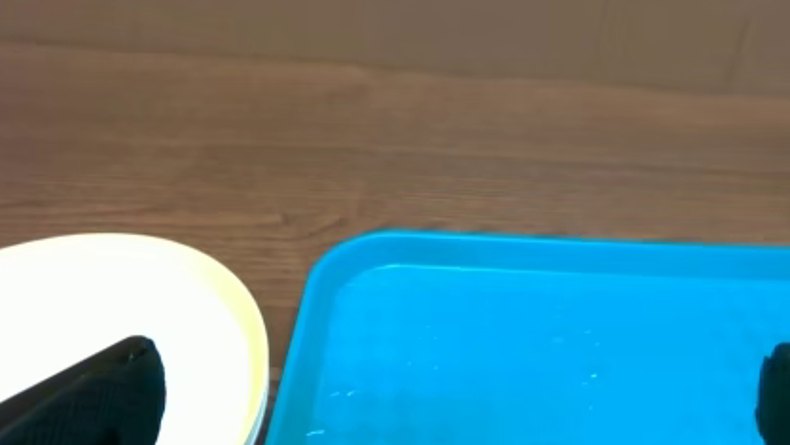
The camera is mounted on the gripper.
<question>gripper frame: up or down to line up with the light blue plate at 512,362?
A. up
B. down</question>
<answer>B.</answer>
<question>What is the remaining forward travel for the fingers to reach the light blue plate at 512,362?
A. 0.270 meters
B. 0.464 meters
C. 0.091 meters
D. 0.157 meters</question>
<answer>D.</answer>
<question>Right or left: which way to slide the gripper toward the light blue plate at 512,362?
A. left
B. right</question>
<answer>B.</answer>
